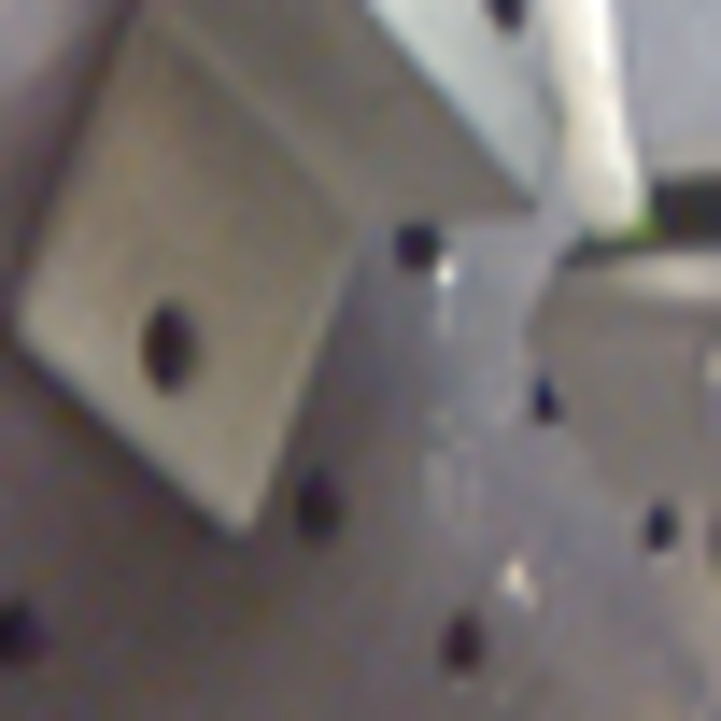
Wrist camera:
[request] Of the two, the spot at (374,63) and the spot at (219,685), which one is farther back?
[reply] the spot at (219,685)
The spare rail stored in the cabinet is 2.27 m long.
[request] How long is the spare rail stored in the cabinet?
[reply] 2.27 m
[request] Where along the depth axis is the point at (261,148), counting from the camera?
[reply] approximately 14.7 centimetres
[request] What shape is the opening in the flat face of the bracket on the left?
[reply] Oval
[request] Based on this photo, what's the distance between the spot at (374,63) and the spot at (49,600)?
[reply] approximately 4.8 centimetres
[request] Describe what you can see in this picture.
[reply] A blurry close-up shows a bent metal bracket with a hole in it over a grey surface dotted with dark holes, with a pale upright piece and another grey part at the right.
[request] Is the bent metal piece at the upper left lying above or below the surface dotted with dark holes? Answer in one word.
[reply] Above
[request] I want to know how far the spot at (318,643) is from the point at (261,148).
[reply] approximately 4.0 centimetres
